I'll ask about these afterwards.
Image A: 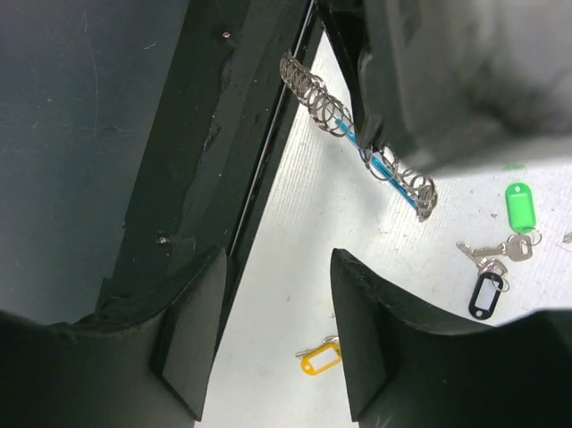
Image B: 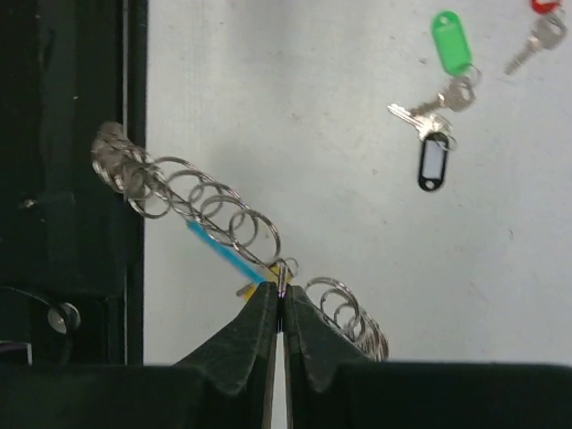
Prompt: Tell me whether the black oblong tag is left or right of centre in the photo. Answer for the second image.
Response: right

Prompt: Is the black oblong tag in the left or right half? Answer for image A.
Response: right

